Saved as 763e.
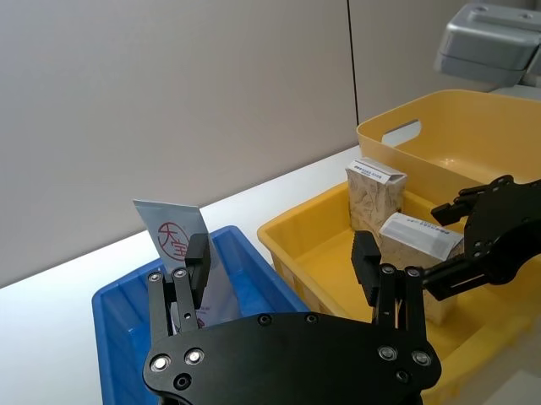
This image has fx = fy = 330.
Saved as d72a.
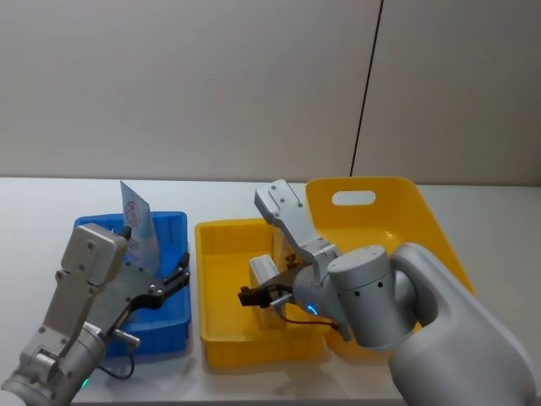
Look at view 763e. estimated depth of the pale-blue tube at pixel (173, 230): 11 inches
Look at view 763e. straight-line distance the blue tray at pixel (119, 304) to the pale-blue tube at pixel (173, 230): 6 inches
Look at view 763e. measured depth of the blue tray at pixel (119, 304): 14 inches
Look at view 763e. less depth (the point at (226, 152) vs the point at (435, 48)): The point at (226, 152)
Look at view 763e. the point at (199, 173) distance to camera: 22 inches
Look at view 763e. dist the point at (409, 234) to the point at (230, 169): 14 inches
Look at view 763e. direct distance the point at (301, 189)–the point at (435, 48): 16 inches
